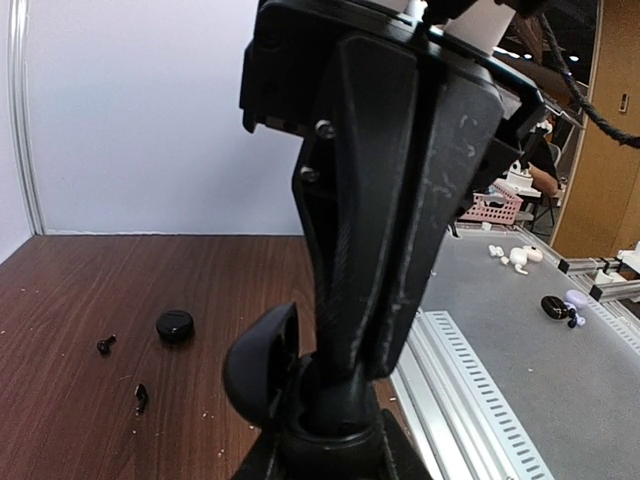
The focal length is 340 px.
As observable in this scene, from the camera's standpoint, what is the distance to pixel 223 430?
0.929 feet

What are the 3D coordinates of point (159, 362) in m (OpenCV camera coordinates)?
(-0.198, 0.131, 0.346)

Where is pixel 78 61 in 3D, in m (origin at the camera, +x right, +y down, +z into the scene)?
(-0.520, -0.393, 0.489)

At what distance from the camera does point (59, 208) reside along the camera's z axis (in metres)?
0.619

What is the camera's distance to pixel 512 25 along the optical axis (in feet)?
1.450

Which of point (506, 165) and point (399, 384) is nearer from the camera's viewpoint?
point (506, 165)

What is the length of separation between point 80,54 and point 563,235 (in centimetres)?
340.8

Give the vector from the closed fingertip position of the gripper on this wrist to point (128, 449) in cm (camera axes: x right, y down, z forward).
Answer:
(-18.9, 13.4, 14.7)

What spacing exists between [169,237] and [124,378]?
0.368 metres

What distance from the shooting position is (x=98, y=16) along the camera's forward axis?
0.456 meters

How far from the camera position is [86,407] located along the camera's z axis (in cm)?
26.6

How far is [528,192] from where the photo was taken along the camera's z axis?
1.170 m

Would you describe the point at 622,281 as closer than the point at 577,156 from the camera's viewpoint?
Yes

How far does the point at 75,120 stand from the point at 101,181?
0.152m

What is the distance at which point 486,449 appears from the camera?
0.277 m

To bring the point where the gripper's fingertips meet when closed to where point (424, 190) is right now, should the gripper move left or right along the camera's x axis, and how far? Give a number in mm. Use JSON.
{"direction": "right", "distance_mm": 19}

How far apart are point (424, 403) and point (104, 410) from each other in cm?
34.5

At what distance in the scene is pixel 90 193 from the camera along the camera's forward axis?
2.039 ft

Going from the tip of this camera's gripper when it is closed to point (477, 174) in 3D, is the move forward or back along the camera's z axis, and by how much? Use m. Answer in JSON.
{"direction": "forward", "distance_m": 0.023}

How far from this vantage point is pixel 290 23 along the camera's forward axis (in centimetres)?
7.3

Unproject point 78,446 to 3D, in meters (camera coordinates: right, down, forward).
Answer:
(-0.242, 0.189, 0.224)

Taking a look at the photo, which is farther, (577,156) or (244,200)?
(577,156)

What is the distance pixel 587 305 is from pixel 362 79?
2.281 feet

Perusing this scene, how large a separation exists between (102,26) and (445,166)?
762 mm

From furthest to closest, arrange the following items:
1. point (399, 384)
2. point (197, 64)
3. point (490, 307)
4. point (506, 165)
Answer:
point (197, 64) > point (490, 307) > point (399, 384) > point (506, 165)

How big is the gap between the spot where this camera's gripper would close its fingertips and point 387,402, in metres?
0.274

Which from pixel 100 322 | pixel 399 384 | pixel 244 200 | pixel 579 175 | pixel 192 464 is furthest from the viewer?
pixel 579 175
